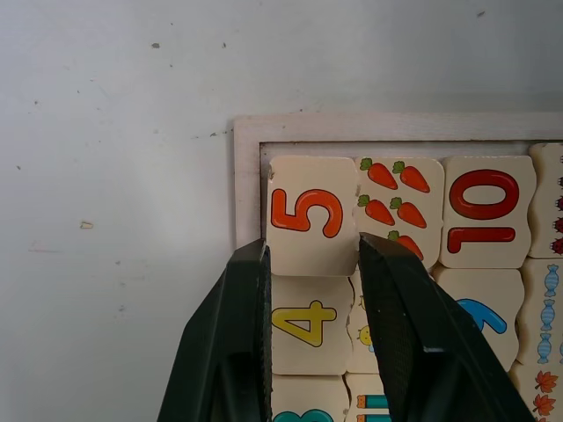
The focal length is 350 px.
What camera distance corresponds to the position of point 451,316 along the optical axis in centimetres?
6.3

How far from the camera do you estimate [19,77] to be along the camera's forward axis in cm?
10.8

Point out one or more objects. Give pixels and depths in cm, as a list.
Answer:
- carrot square (395, 206): 10.7 cm

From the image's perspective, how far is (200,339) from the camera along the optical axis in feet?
0.208

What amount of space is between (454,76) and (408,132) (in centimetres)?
2.2

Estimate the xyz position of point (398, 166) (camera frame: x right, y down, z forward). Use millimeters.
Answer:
(36, -13, 106)

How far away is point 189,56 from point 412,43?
0.068 m

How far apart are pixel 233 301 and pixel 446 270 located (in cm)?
7.5

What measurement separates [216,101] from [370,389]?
107 mm

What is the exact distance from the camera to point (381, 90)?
4.18 inches

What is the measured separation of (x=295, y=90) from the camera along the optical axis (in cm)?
10.7

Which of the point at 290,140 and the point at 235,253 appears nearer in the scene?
the point at 235,253

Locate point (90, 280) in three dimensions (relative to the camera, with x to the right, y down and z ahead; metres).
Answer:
(-0.065, 0.024, 0.117)

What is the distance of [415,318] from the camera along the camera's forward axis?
0.206 ft

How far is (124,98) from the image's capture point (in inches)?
4.26

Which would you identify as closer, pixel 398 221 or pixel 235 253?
pixel 235 253

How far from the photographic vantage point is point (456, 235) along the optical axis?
10.8cm
